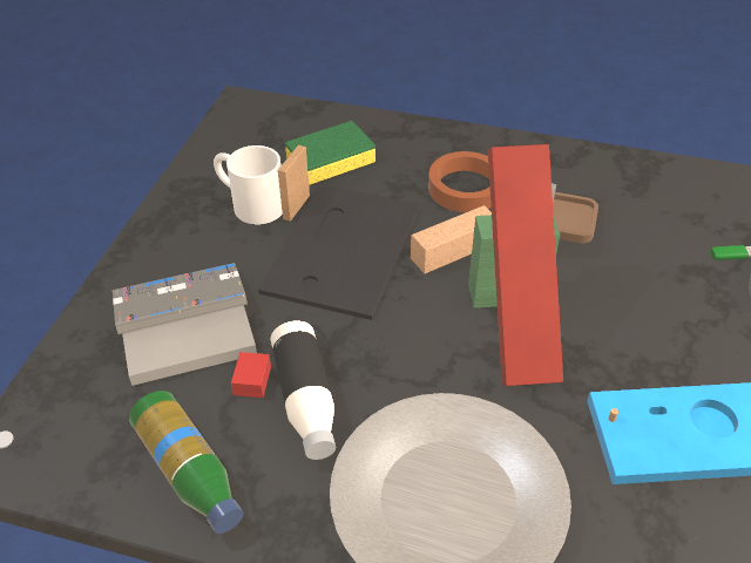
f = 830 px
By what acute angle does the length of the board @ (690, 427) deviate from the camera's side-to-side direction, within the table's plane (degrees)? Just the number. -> 4
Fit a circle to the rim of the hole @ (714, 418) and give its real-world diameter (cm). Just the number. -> 5
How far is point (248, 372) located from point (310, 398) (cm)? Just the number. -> 9
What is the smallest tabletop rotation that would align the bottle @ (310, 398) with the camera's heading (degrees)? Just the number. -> 14
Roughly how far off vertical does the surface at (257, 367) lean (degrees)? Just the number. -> 89
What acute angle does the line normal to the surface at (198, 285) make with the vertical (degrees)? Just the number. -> 14
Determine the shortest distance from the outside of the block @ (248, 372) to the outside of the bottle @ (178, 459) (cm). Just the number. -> 6
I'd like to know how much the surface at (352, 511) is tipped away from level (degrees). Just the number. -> 20
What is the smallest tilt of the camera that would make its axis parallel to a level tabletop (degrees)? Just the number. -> 45
